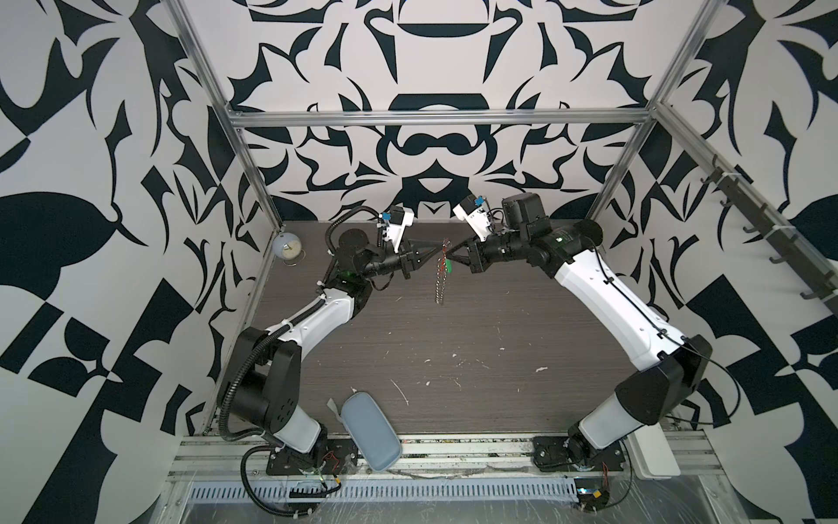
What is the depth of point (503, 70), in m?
0.879
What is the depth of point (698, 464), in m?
0.745
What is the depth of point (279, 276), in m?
1.095
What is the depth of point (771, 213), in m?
0.627
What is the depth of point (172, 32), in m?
0.763
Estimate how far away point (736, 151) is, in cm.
71.1
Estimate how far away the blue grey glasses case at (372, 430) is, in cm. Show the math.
True size ≈ 19.1 cm
Edge pixels: (351, 392), (392, 468)
Size in the image = √((392 − 351)² + (468 − 392)²) = 86 px
Focal length ≈ 330 px
Distance = focal length × true size / size in the image = 330 × 19.1 / 86 = 73.3 cm
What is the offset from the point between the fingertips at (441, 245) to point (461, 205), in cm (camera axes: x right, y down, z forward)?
3.5, -7.8, -7.6
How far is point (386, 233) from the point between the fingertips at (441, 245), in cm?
13.0
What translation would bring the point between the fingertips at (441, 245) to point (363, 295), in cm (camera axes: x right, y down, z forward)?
-16.2, 10.3, -7.5
